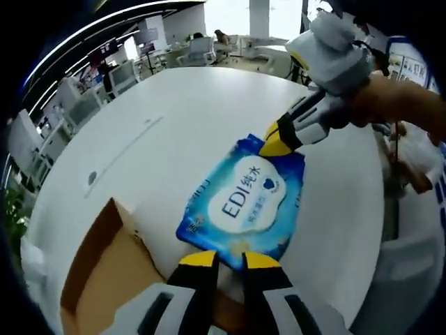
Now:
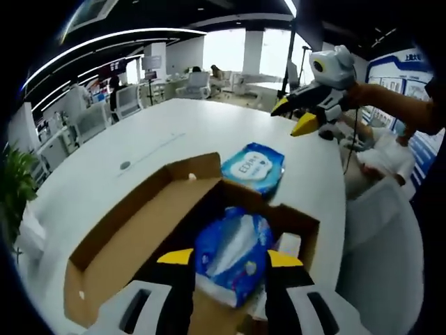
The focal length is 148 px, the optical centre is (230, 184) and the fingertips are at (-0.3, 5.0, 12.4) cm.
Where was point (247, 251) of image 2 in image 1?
out of view
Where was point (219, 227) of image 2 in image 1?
out of view
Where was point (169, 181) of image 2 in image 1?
[120, 225]
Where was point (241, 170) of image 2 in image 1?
[228, 212]
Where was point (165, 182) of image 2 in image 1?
[117, 224]
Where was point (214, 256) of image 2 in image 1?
out of view
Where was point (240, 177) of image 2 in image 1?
[227, 230]
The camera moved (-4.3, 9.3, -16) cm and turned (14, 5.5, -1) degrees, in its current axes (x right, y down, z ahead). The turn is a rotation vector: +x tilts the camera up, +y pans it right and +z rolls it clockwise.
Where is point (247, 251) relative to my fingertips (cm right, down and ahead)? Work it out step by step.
In image 1: out of view, so can't triangulate
Depth ~ 17.1 cm
Right of the camera ~ 2.0 cm
Down from the camera ~ 8.4 cm
From the fingertips = (right, down, depth) - fingertips = (2.0, 8.4, 17.1) - (-0.3, 5.0, 12.4) = (2.3, 3.4, 4.7) cm
Between the fingers? no
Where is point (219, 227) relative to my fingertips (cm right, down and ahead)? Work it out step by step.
In image 1: out of view, so can't triangulate
Depth ~ 19.3 cm
Right of the camera ~ -1.5 cm
Down from the camera ~ 5.9 cm
From the fingertips = (right, down, depth) - fingertips = (-1.5, 5.9, 19.3) - (-0.3, 5.0, 12.4) = (-1.2, 0.9, 6.9) cm
Between the fingers? no
